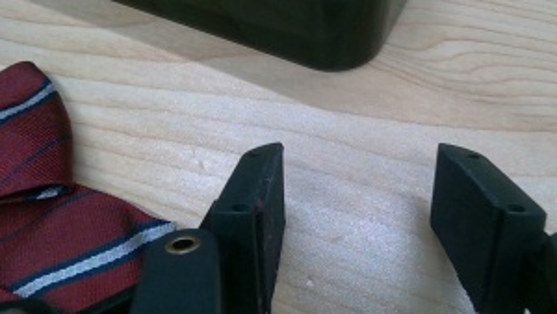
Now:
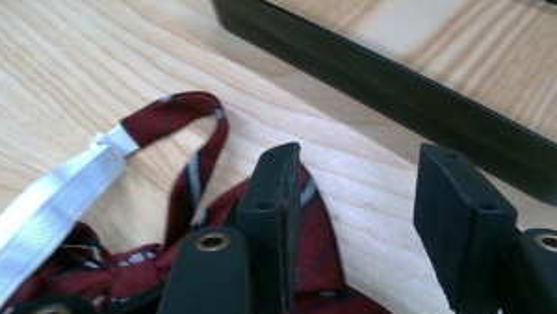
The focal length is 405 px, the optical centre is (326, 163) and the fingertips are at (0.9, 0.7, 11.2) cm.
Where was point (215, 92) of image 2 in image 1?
out of view
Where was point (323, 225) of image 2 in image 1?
[49, 125]
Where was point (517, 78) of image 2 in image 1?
out of view
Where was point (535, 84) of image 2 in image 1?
out of view
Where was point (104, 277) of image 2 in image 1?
out of view
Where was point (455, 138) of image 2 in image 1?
[227, 24]
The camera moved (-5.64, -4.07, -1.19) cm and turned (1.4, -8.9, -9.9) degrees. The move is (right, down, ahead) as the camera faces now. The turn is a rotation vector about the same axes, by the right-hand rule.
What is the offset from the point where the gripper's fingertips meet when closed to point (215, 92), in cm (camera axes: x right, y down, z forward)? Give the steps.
Same point in image 1: out of view, so can't triangulate
Depth ≈ 18.4 cm
Right of the camera = (x − centre x) × depth ÷ focal length = (215 − 326) × 18.4 ÷ 405 = -5.0 cm
Down from the camera = (y − centre y) × depth ÷ focal length = (92 − 163) × 18.4 ÷ 405 = -3.2 cm
From the fingertips = (right, down, depth) − fingertips = (-5.0, -3.2, 18.4) − (0.9, 0.7, 11.2) = (-5.9, -3.9, 7.2) cm
Is that point where the fingertips would close? no
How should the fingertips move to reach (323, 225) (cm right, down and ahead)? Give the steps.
Same point in image 1: (49, 125)
Lens distortion: small
With the camera's turn undone = (49, 125) rotated by (-1.4, 8.9, 9.9) degrees = (142, 100)
Parallax in x = 142 − 323 = -181 px
Pixels from centre = 142 − 326 = -184 px
Depth = (focal length × move right − pixels from centre × move ahead) ÷ parallax = (405 × (-5.64) − (-184) × (-1.19)) ÷ (-181) = (-2284.2 − 218.96) ÷ (-181) = -2503.16 ÷ (-181) = 13.8 cm
Right of the camera = (x − centre x) × depth ÷ focal length = (323 − 326) × 13.8 ÷ 405 = -0.1 cm
Down from the camera = (y − centre y) × depth ÷ focal length = (225 − 163) × 13.8 ÷ 405 = 2.1 cm
From the fingertips = (right, down, depth) − fingertips = (-0.1, 2.1, 13.8) − (0.9, 0.7, 11.2) = (-1.0, 1.4, 2.6) cm
Is that point where the fingertips would close? no
